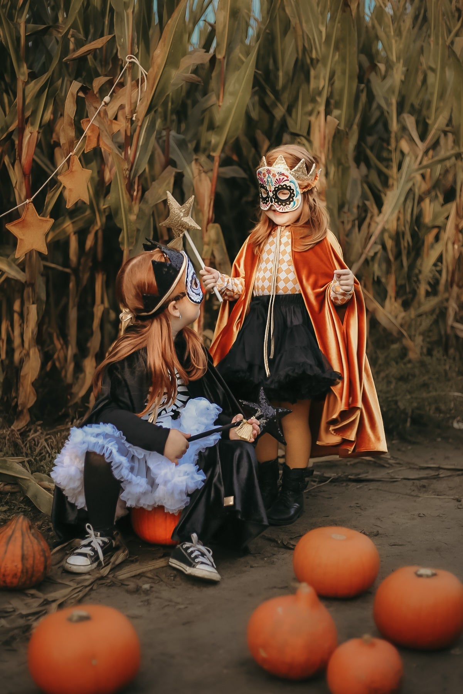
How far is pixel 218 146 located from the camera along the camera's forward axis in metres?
3.12

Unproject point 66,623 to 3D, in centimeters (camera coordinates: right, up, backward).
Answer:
(-34, -58, -145)

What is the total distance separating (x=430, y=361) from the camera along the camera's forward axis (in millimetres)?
4242

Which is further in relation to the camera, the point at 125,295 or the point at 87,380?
the point at 87,380

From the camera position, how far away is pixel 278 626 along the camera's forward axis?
1.51m

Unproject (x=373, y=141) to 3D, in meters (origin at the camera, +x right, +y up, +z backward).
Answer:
(0.85, 1.23, -4.14)

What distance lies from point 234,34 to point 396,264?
179 cm

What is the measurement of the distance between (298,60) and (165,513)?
2.45 metres

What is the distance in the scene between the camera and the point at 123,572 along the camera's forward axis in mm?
2160

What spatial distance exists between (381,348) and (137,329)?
258 cm

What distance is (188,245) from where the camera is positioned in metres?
3.33

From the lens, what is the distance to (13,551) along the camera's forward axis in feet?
6.53

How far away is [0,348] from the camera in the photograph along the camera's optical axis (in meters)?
3.31

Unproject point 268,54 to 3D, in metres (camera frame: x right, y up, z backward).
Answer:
(0.19, 1.51, -3.58)

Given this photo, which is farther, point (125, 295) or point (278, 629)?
point (125, 295)

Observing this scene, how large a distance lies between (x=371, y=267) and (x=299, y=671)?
114 inches

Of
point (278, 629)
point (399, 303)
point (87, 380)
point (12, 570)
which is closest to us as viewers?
point (278, 629)

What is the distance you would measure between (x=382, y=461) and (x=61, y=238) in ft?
6.46

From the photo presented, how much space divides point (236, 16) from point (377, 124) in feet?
4.60

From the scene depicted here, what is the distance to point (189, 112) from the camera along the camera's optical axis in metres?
3.35

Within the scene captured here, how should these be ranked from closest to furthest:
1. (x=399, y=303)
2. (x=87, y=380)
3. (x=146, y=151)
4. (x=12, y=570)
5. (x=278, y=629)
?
(x=278, y=629) < (x=12, y=570) < (x=146, y=151) < (x=87, y=380) < (x=399, y=303)

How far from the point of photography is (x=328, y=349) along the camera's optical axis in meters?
2.72

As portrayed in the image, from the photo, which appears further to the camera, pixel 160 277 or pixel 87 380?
pixel 87 380
